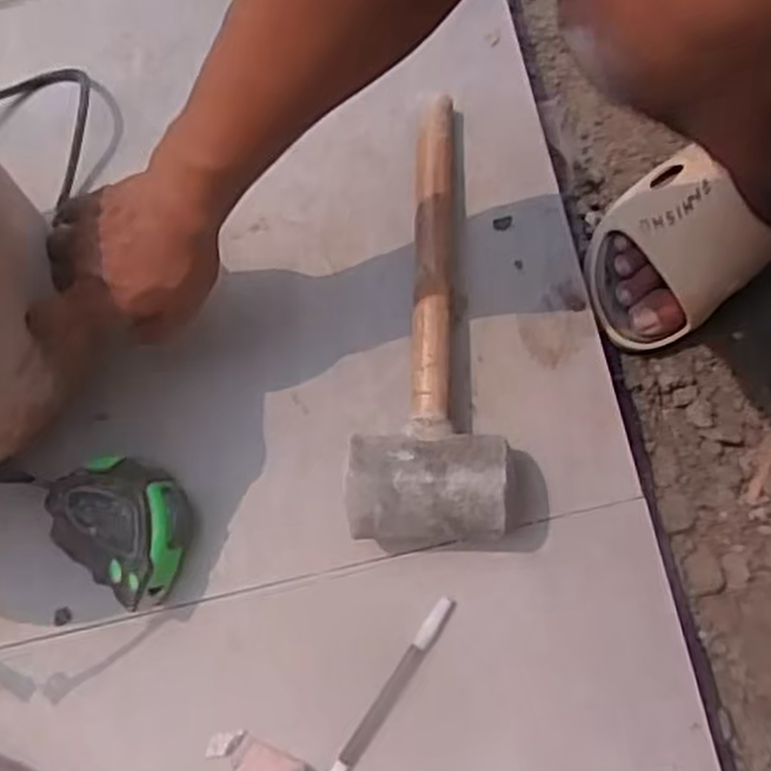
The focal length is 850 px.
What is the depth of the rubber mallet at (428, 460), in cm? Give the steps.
Endpoints: (436, 98), (433, 549)
True size: about 30.7 cm
Size in pixels = sqrt((436 - 433)^2 + (549 - 98)^2) = 451 px
Distance from the camera = focal length * true size / size in pixels = 850 * 30.7 / 451 = 57.9 cm
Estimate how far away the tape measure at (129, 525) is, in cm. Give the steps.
Endpoints: (126, 457), (126, 610)
True size: about 10.3 cm
Size in pixels = 610 - 457 = 153 px
Distance from the camera = focal length * true size / size in pixels = 850 * 10.3 / 153 = 57.2 cm
